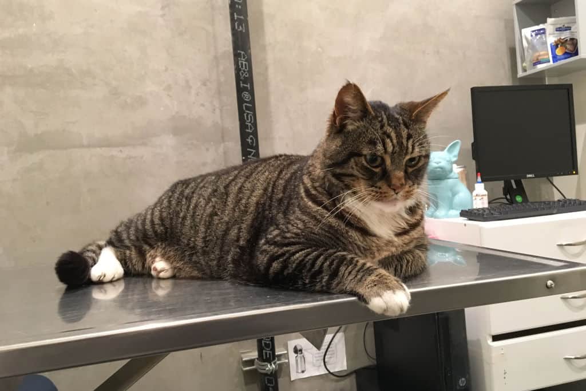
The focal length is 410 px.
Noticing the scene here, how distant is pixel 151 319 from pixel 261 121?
50.4 inches

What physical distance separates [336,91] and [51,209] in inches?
51.2

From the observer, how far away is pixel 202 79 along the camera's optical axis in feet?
5.75

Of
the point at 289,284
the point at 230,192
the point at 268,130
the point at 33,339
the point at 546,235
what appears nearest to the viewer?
the point at 33,339

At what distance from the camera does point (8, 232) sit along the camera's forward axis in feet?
5.11

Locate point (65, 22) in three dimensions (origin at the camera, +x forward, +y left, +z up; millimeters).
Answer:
(1614, 888, 675)

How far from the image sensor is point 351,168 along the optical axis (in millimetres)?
918

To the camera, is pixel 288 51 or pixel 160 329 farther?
pixel 288 51

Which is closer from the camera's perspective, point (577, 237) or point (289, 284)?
point (289, 284)

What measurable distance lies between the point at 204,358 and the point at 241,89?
43.8 inches

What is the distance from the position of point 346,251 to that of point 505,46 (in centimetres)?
182

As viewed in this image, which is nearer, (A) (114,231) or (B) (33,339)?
(B) (33,339)

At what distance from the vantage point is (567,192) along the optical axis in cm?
217

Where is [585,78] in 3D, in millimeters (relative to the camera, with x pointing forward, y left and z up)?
(2055, -1451, 580)

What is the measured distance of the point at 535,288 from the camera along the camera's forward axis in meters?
0.75

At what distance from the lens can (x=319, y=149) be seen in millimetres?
1017

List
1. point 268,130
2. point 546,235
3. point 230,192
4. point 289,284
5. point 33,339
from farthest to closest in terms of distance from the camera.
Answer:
point 268,130 > point 546,235 > point 230,192 > point 289,284 > point 33,339

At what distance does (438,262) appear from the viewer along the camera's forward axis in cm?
102

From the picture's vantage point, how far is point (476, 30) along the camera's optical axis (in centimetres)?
210

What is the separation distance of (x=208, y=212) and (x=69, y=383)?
992 millimetres

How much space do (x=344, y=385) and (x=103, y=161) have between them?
143 cm

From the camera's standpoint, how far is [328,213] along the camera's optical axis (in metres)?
0.94

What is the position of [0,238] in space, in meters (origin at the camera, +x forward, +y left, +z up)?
(1.55, 1.10, -0.16)
